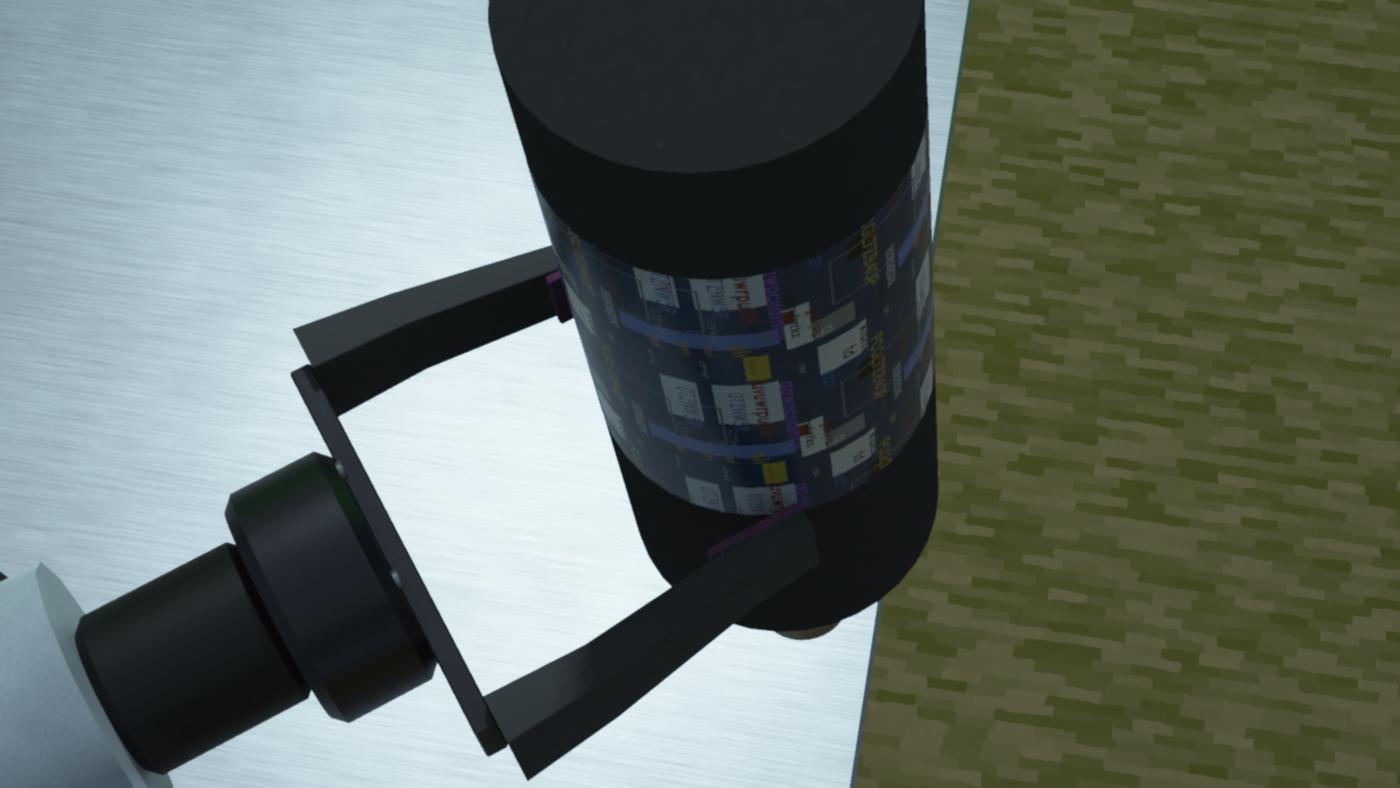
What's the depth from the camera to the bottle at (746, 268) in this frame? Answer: Around 47.5 centimeters.
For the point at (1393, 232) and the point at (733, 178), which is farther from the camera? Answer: The point at (1393, 232).
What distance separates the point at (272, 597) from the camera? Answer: Around 55.0 centimeters.
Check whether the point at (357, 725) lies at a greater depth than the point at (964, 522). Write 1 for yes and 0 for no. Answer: 0
